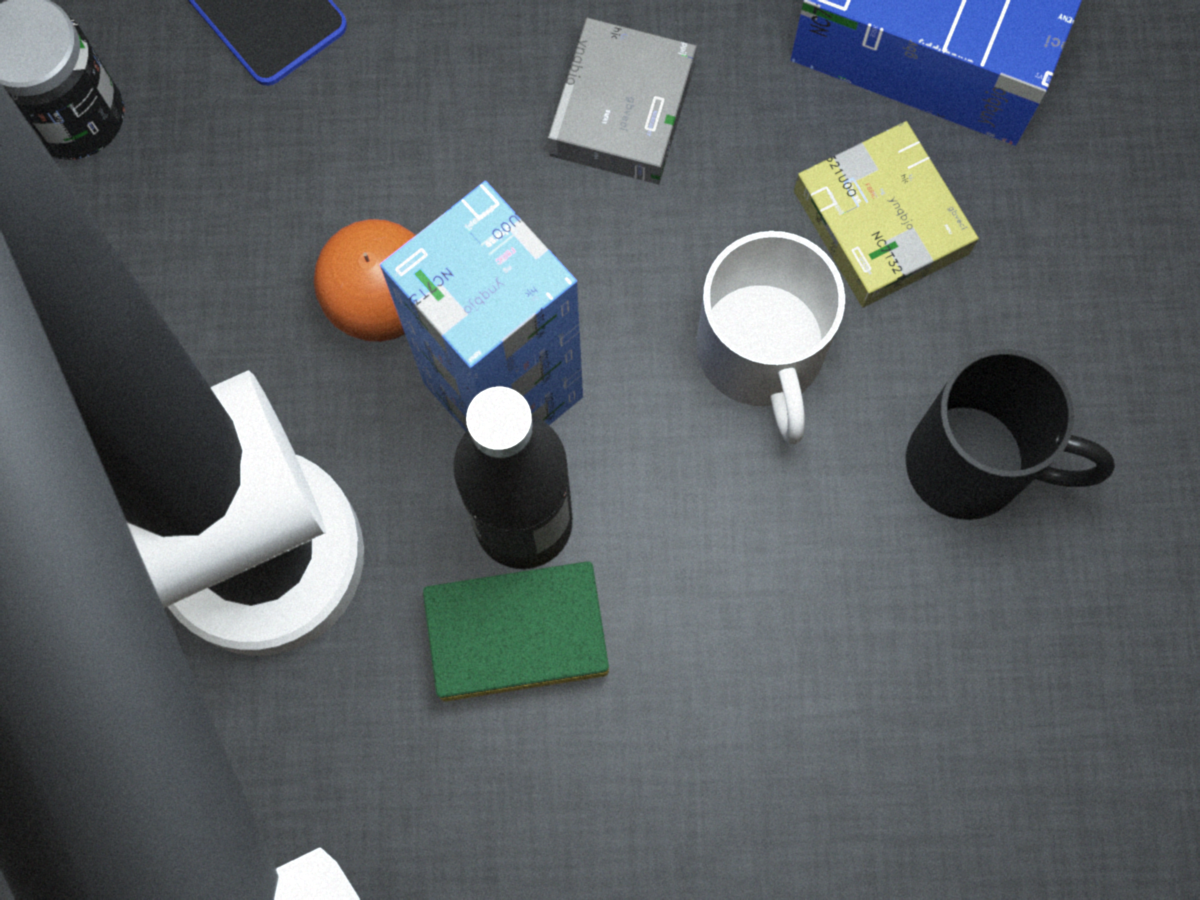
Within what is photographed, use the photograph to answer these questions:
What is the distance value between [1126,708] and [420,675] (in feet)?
1.367

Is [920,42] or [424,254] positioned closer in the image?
[424,254]

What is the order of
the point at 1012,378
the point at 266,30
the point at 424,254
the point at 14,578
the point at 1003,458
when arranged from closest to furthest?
the point at 14,578, the point at 424,254, the point at 1012,378, the point at 1003,458, the point at 266,30

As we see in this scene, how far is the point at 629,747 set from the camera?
0.968 metres

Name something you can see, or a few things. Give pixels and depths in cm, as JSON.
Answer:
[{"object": "bottle", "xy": [513, 481], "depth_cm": 83.0}, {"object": "jar", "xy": [57, 79], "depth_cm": 97.3}]

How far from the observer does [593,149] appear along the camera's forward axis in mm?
1033

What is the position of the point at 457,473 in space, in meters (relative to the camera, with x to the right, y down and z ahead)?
(-0.074, 0.012, 0.861)

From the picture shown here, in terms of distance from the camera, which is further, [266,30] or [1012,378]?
[266,30]

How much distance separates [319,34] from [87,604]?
0.703 metres

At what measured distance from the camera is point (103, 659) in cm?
45.0

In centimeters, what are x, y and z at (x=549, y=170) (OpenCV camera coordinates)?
(-3.2, -17.9, 106.0)

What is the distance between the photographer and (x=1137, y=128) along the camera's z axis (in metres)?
1.065

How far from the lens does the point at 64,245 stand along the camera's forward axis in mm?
582

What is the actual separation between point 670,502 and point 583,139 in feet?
0.769

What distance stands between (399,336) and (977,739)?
42.0 cm

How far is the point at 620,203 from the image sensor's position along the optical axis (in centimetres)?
105.4

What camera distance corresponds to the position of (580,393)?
1008 millimetres

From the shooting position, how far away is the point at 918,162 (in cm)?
102.9
